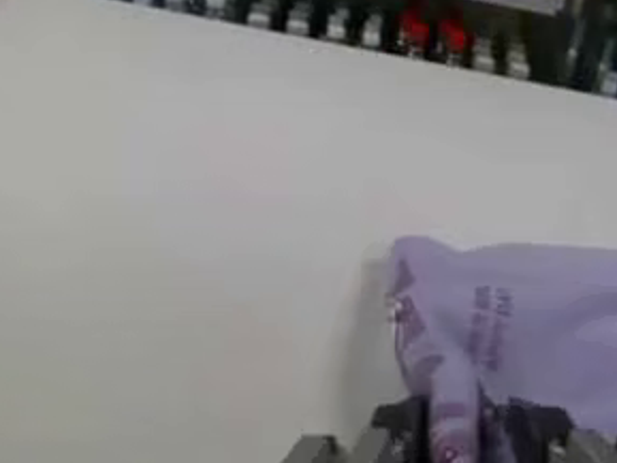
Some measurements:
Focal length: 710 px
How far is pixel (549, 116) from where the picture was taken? Pixel (549, 116) is at a depth of 19.3 inches.
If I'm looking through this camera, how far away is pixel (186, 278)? The camera is separated from pixel (186, 278) by 11.5 inches.
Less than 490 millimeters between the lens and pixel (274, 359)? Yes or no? yes
